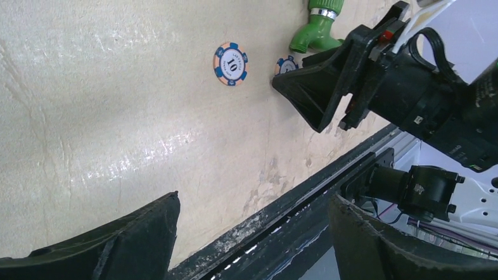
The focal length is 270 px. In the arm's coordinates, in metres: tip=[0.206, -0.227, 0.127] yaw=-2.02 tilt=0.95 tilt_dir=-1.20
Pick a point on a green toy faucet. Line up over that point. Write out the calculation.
Green toy faucet: pixel (312, 37)
Going straight down, the gripper lands at: (160, 161)
Error right in the image ~ 0.174 m
Error up in the image ~ 0.123 m
Image right, in the arm's axes = (cos(yaw), sin(yaw)) = (cos(-2.02), sin(-2.02)) = (-0.434, -0.901)
Image up, in the arm's axes = (-sin(yaw), cos(yaw)) = (0.901, -0.434)
Move = error right * image right + error up * image up = 0.174 * (-0.434, -0.901) + 0.123 * (0.901, -0.434) = (0.035, -0.210) m
Goal = tip + move = (0.206, -0.227) + (0.035, -0.210) = (0.241, -0.437) m
Distance to move = sqrt(0.035**2 + (-0.210)**2) = 0.213 m
Lined up before moving (within 0.02 m)? 0.213 >= 0.02, so no
